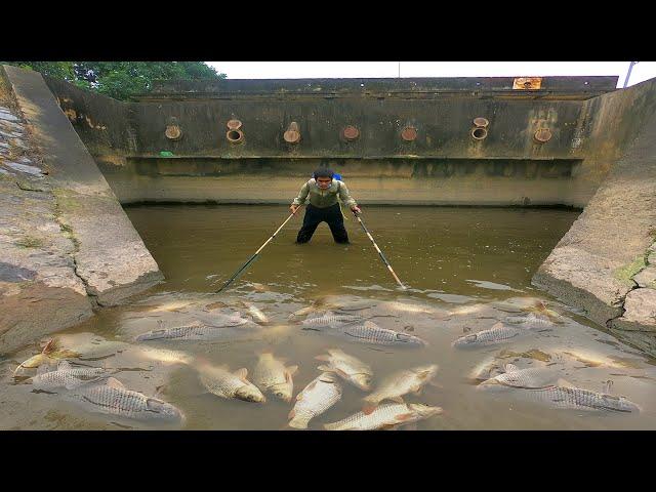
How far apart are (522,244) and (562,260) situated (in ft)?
7.67

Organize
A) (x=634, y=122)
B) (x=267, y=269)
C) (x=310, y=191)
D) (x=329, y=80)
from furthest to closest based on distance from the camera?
(x=329, y=80) > (x=634, y=122) > (x=310, y=191) > (x=267, y=269)

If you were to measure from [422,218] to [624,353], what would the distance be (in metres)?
6.84

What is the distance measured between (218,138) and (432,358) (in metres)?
10.3

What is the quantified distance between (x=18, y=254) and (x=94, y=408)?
8.38 feet

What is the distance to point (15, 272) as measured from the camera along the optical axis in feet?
12.5

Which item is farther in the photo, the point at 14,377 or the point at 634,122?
the point at 634,122

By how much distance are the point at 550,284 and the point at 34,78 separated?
10.5 m

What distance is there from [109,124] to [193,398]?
10.8m

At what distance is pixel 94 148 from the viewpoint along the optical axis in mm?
10148

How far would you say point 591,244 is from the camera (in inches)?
195

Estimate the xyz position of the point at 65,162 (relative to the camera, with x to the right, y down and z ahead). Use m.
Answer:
(-4.42, -1.41, 6.09)

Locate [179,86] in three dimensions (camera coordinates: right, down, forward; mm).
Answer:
(-7209, -7758, 17625)

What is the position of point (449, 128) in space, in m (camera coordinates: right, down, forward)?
(3.71, -3.58, 11.05)

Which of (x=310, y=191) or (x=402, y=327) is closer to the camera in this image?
(x=402, y=327)

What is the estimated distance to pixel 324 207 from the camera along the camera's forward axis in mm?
7004

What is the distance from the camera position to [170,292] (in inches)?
188

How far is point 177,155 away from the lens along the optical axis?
37.9ft

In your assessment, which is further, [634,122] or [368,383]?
[634,122]

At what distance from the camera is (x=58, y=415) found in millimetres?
2539

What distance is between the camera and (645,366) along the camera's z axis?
3154mm

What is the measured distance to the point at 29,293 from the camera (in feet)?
12.0

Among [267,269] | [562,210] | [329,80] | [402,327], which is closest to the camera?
[402,327]
